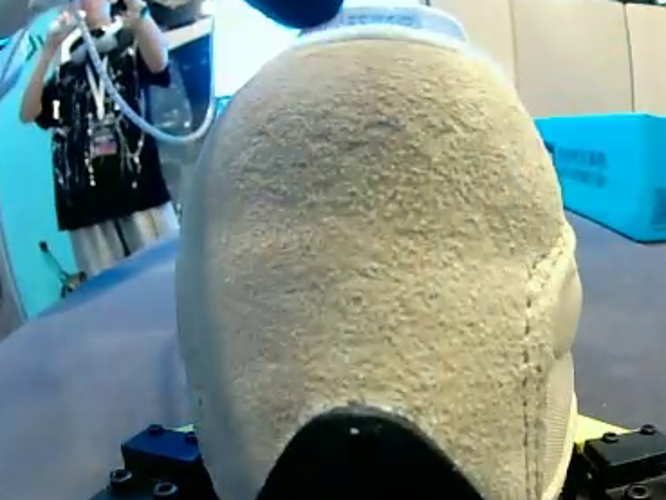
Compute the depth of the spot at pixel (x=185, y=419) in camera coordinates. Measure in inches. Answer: Roughly 6.2 in from the viewpoint.
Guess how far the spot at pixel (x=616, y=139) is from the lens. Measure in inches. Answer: About 13.1 in from the camera.
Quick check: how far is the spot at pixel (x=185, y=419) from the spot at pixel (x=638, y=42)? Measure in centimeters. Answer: 283.0 cm or so.
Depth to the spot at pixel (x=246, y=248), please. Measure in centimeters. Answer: Somewhere near 6.0 cm.
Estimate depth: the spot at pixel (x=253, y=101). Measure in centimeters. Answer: That's 6.3 cm.
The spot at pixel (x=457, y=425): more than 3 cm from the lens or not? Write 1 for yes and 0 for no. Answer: 1
